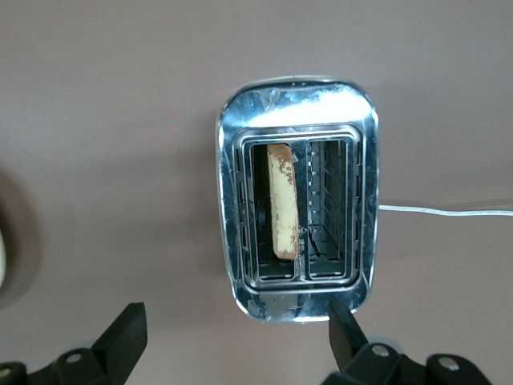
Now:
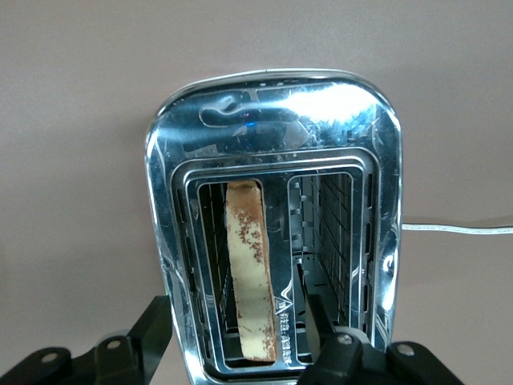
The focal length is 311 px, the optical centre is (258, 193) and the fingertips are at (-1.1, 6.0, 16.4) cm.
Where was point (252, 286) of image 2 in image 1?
[286, 198]
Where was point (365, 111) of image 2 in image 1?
[355, 101]
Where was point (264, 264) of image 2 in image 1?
[293, 185]
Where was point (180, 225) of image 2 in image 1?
[236, 174]
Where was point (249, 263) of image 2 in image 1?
[285, 184]
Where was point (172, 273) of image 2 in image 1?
[229, 205]
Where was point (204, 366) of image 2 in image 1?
[244, 279]
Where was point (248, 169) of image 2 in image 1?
[281, 136]
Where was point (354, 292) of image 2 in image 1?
[349, 223]
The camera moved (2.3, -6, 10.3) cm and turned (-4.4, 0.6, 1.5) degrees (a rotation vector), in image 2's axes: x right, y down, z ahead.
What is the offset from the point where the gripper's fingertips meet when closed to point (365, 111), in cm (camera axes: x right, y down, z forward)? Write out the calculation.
Match in image 1: (355, 101)
Lens distortion: small
With the camera's turn undone = (355, 101) rotated by (4.4, -0.6, -1.5) degrees = (351, 72)
Disparity in y = 72 - 111 = -39 px
Pixels from centre = 72 - 193 = -121 px
Depth = (focal length * move down - pixels from centre * move ahead) / disparity = (311 * (-6) - (-121) * 10.3) / (-39) = (-1866 - (-1246.3)) / (-39) = -619.7 / (-39) = 15.9 cm
Right of the camera = (x - centre x) * depth / focal length = (365 - 258) * 15.9 / 311 = 5.5 cm
Down from the camera = (y - centre y) * depth / focal length = (111 - 193) * 15.9 / 311 = -4.2 cm
Offset = (right, down, depth) - fingertips = (5.5, -4.2, 15.9) - (-1.1, 6.0, 16.4) = (6.6, -10.2, -0.5) cm
Between the fingers? no
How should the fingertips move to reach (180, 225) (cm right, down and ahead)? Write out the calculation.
Match in image 1: (236, 174)
Lens distortion: small
With the camera's turn undone = (236, 174) rotated by (4.4, -0.6, -1.5) degrees = (232, 150)
Disparity in y = 150 - 225 = -75 px
Pixels from centre = 150 - 193 = -43 px
Depth = (focal length * move down - pixels from centre * move ahead) / disparity = (311 * (-6) - (-43) * 10.3) / (-75) = (-1866 - (-442.9)) / (-75) = -1423.1 / (-75) = 19.0 cm
Right of the camera = (x - centre x) * depth / focal length = (180 - 258) * 19.0 / 311 = -4.8 cm
Down from the camera = (y - centre y) * depth / focal length = (225 - 193) * 19.0 / 311 = 2.0 cm
Offset = (right, down, depth) - fingertips = (-4.8, 2.0, 19.0) - (-1.1, 6.0, 16.4) = (-3.7, -4.0, 2.6) cm
Between the fingers? no
